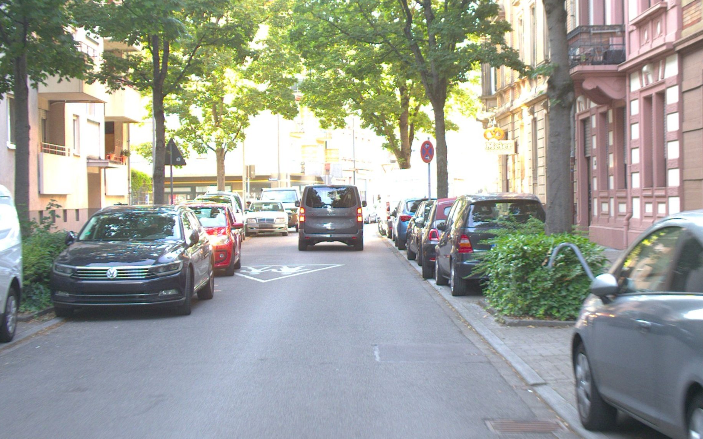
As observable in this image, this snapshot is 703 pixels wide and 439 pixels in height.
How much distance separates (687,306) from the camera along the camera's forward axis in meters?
6.67

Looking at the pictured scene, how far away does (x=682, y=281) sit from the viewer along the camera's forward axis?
6.92 meters

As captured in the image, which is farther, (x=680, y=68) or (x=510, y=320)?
(x=680, y=68)

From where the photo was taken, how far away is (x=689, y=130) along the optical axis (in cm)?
2495

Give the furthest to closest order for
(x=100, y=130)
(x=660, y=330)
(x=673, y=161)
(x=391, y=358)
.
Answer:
(x=100, y=130)
(x=673, y=161)
(x=391, y=358)
(x=660, y=330)

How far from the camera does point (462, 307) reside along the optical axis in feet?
63.1

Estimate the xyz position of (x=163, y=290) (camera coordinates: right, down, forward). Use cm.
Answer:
(-242, 91, 1702)

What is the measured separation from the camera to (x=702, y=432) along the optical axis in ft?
20.7

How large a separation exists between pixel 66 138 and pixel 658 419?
115 feet

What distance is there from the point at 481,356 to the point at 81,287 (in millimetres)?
6101

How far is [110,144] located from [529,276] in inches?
1281

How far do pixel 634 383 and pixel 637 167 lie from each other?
23.9m

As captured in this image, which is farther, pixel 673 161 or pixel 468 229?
pixel 673 161

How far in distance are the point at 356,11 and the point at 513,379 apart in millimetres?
25144

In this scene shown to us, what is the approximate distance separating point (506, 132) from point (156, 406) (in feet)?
127

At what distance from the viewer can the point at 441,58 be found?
38.8 m

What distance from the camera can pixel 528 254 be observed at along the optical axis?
632 inches

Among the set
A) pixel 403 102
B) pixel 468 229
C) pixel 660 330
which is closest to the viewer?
pixel 660 330

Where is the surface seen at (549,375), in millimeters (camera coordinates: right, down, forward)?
(1775, 1389, 11821)

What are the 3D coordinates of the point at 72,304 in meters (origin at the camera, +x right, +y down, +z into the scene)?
(-3.62, 1.10, 17.16)

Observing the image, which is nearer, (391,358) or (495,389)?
(495,389)

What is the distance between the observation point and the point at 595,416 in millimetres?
8690

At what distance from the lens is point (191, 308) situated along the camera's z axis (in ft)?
56.6
